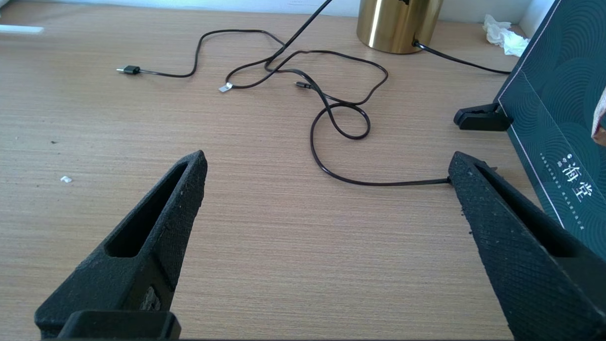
> distance from camera to the spot at column 401, row 321? [inches]
10.2
> Is it the case that the dark green box located at column 563, row 121 lies farther from the camera than the spot at column 107, row 283? Return a boolean.
true
> Pick the nearer of the spot at column 419, row 95 and the spot at column 565, row 161.
spot at column 565, row 161
> depth from camera for the spot at column 365, row 119
[inches]
15.9
> Now find how far the dark green box located at column 563, row 121 is from the spot at column 419, row 95. [inches]
6.6
> How far away from the viewer does the spot at column 113, row 72 sit? [inches]
17.8
